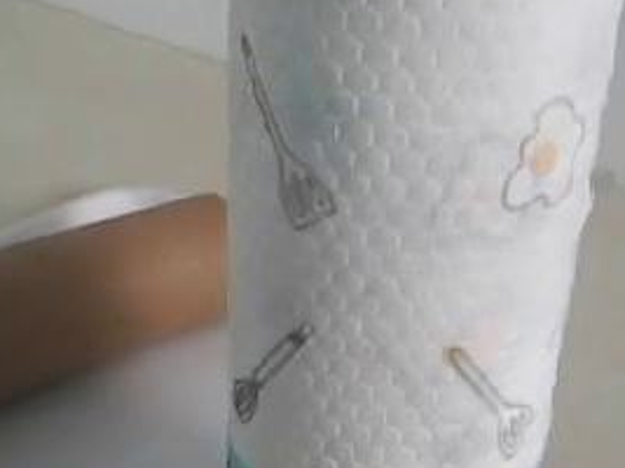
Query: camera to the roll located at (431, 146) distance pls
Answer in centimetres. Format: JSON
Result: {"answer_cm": 21.7}
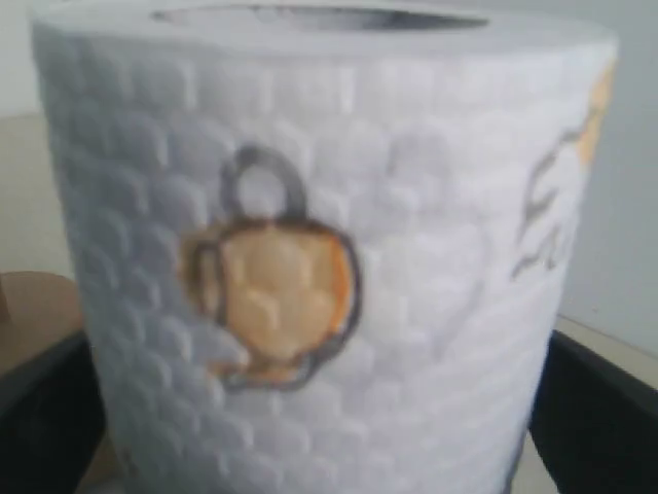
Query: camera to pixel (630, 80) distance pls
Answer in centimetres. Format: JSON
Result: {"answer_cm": 34.6}
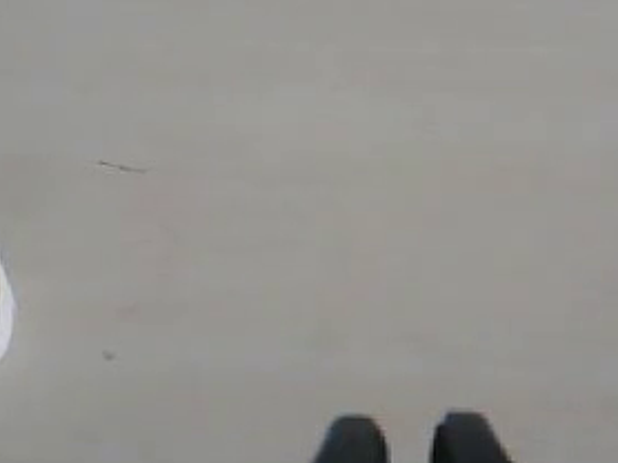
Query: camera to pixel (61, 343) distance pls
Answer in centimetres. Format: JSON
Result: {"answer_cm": 39.2}
